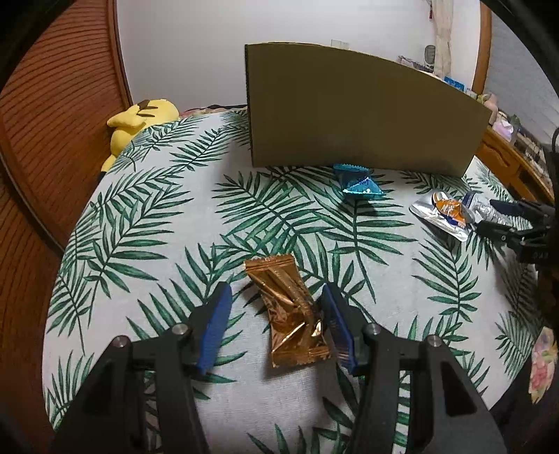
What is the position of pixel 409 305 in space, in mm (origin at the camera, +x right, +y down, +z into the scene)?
(90, 50, 120)

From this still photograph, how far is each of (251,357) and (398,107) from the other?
235mm

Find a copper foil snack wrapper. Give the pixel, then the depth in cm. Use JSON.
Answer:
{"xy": [290, 310], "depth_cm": 10.9}

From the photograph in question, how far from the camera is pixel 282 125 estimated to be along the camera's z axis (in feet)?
0.577

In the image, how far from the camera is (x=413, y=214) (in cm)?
17.5

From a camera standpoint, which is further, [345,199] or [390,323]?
[345,199]

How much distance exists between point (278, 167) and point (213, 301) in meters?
0.157

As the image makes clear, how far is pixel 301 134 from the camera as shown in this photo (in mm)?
184

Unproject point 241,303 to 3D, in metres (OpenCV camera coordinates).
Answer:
(-0.022, 0.043, 0.123)

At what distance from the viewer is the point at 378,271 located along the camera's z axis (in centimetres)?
13.7

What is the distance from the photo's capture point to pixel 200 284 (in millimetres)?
130

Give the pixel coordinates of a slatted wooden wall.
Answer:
[52,104]

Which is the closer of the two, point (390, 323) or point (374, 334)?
point (374, 334)

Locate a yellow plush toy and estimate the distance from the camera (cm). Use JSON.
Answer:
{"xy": [139, 119], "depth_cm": 61.7}

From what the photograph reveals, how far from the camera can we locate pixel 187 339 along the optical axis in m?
0.071

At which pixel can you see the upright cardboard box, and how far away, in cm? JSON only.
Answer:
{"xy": [349, 115], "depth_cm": 16.8}

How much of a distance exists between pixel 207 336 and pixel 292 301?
5.1 centimetres

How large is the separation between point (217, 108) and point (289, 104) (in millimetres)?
1154

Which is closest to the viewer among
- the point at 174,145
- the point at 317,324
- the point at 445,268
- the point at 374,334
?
the point at 374,334

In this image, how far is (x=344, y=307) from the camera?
0.305 feet

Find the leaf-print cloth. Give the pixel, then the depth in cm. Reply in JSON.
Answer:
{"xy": [139, 216], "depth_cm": 16.8}

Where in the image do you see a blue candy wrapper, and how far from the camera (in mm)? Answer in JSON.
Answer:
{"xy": [358, 181], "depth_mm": 173}

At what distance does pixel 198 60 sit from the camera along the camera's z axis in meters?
1.294
